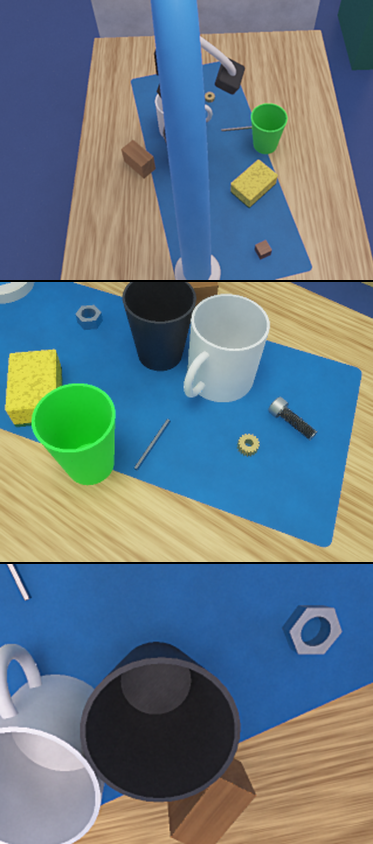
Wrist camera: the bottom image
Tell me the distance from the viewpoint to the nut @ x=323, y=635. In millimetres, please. 288 millimetres
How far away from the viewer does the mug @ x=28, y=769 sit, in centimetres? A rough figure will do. 29 centimetres
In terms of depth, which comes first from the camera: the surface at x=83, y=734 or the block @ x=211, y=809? The surface at x=83, y=734
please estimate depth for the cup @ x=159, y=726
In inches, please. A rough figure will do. 11 inches
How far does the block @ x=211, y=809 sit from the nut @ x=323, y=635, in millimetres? 155 millimetres
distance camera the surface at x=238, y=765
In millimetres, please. 318 millimetres
